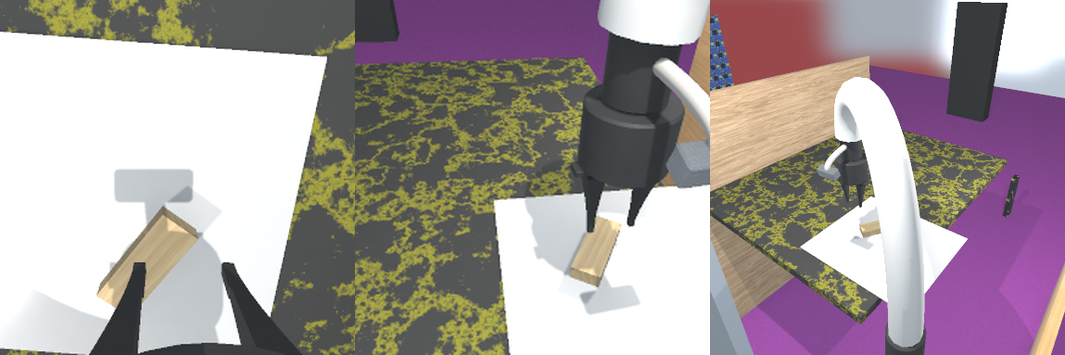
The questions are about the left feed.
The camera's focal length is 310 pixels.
### you're the gripper. is the block less than 0.06 m from your fingertips?
[A] No
[B] Yes
[A]

